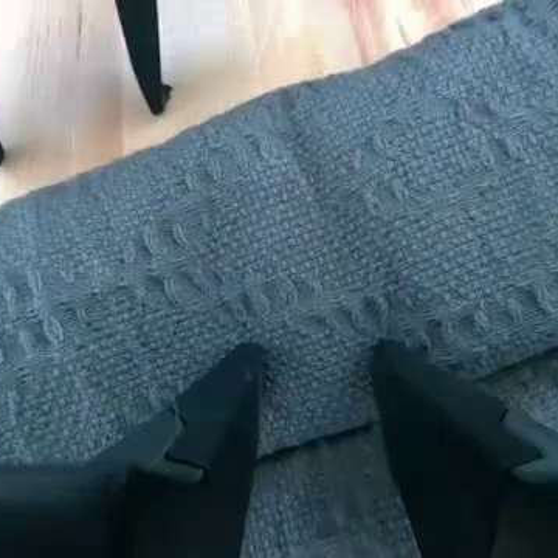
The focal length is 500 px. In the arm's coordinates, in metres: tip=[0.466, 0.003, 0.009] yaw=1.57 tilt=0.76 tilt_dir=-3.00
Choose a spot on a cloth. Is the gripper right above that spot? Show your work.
Cloth: at (485, 200)
Where the gripper would land: (325, 371)
Offset right in the picture ≈ 0.037 m
Offset up in the picture ≈ 0.034 m
Picture right, in the arm's axes = (cos(yaw), sin(yaw)) = (cos(1.57), sin(1.57)) = (0.001, 1.000)
Picture up, in the arm's axes = (-sin(yaw), cos(yaw)) = (-1.000, 0.001)
Move = offset right * picture right + offset up * picture up = 0.037 * (0.001, 1.000) + 0.034 * (-1.000, 0.001) = (-0.034, 0.037) m
New position = tip + move = (0.466, 0.003) + (-0.034, 0.037) = (0.432, 0.040) m
Distance to move = sqrt((-0.034)^2 + 0.037^2) = 0.050 m
Lined up (within 0.02 m)? 0.050 >= 0.02, so no
